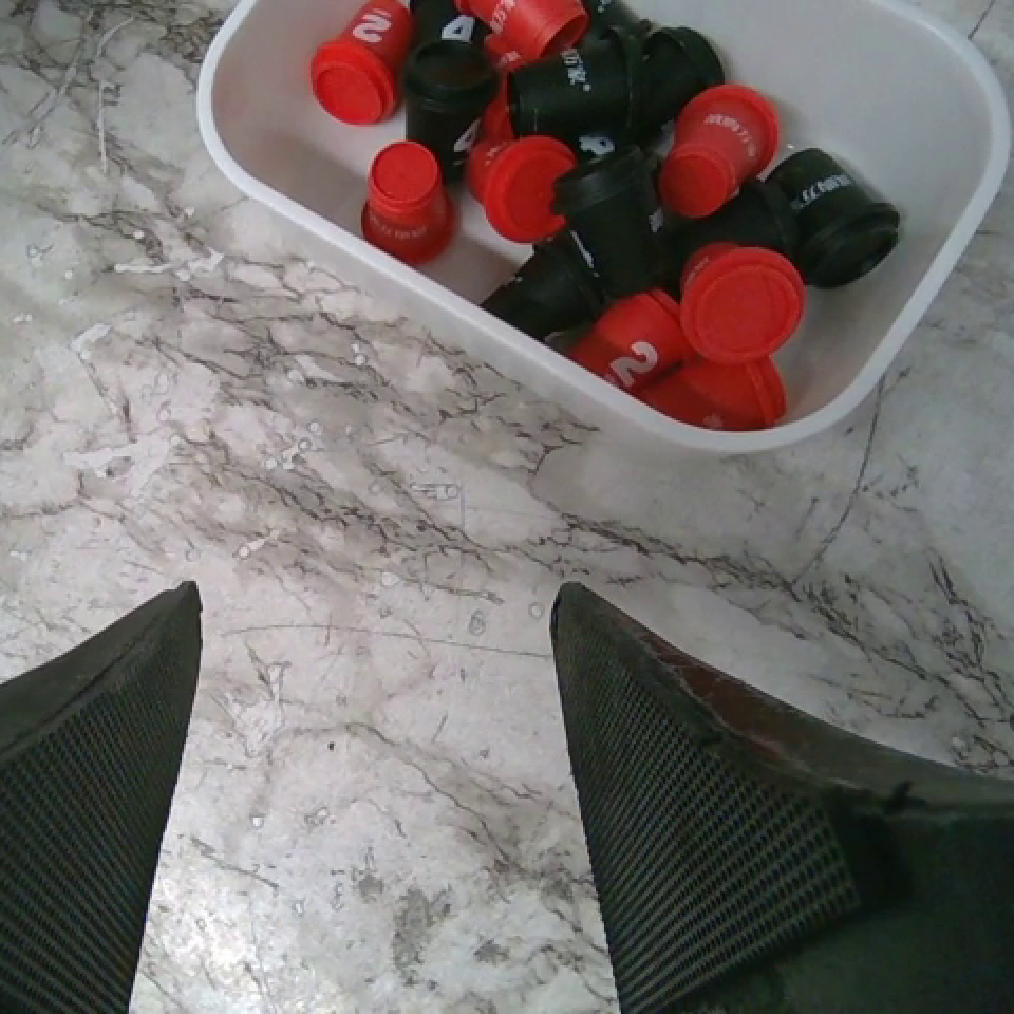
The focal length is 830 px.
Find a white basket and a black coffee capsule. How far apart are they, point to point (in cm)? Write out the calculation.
White basket: at (871, 79), depth ≈ 27.8 cm
Black coffee capsule: at (846, 227), depth ≈ 27.7 cm
Difference in the image plane ≈ 5.2 cm
Depth difference = 27.8 - 27.7 = 0.1 cm
Straight-line distance = sqrt(difference in the image plane^2 + depth difference^2) = sqrt(5.2^2 + 0.1^2) = 5.2 cm
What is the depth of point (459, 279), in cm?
32.5
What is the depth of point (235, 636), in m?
0.312
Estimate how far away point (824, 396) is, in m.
0.252
